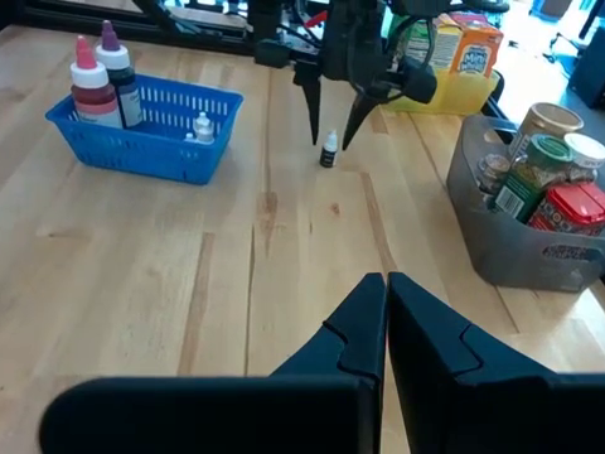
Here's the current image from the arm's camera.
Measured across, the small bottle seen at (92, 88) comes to 3 centimeters.
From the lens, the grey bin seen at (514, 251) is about 36 centimeters away.
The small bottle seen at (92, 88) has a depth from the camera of 36 centimeters.
